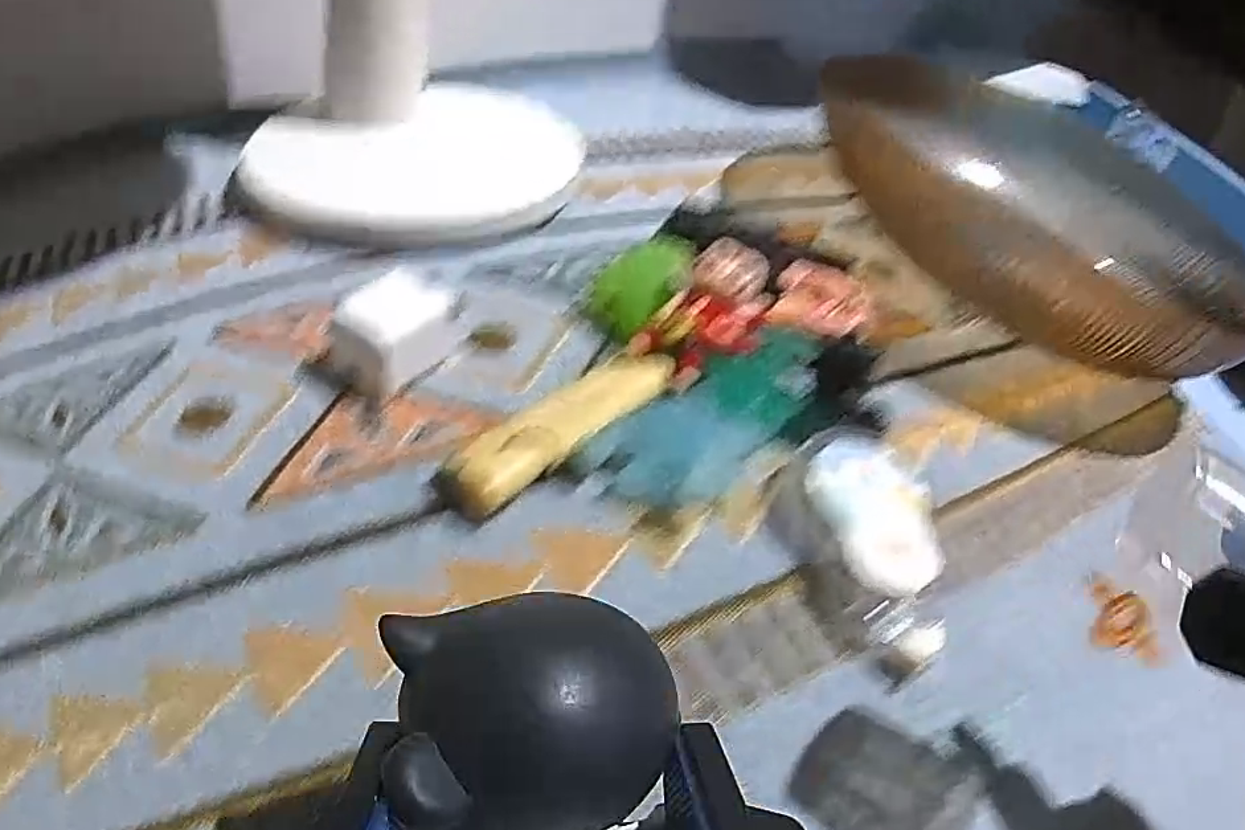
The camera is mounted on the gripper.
<question>Measure longest side of the white charger cube near column 393, row 330. [inches] Just the number.</question>
<answer>1.8</answer>
<question>How much is the width of the white charger cube near column 393, row 330? [inches] Just the number.</question>
<answer>1.3</answer>
<question>closer one? the black-headed toy figurine near column 532, row 706 / the white charger cube near column 393, row 330</question>
<answer>black-headed toy figurine</answer>
<question>Quick one: depth of the red-clothed figurine near column 724, row 306? [inches] Just the number.</question>
<answer>9.7</answer>
